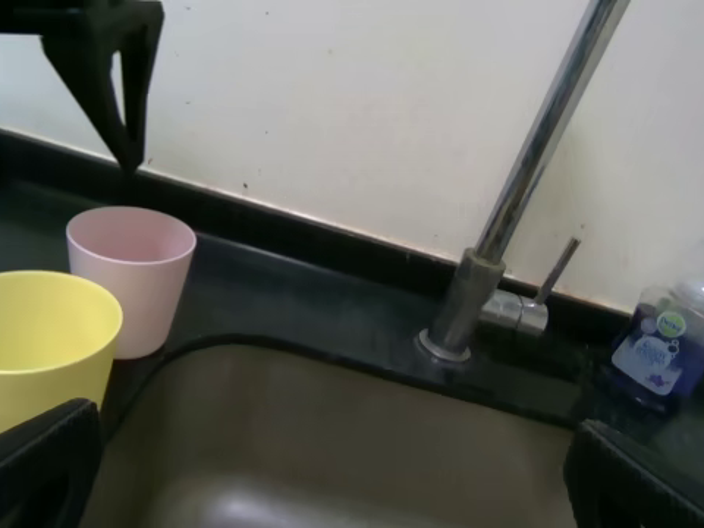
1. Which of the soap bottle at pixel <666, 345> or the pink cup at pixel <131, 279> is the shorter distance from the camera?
the pink cup
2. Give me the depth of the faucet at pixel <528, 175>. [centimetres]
38.6 cm
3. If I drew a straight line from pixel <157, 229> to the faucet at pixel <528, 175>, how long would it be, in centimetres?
28.5 cm
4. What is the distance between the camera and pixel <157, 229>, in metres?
0.333 m
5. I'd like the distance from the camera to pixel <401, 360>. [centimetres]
42.6 cm
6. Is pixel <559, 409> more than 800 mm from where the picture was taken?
no
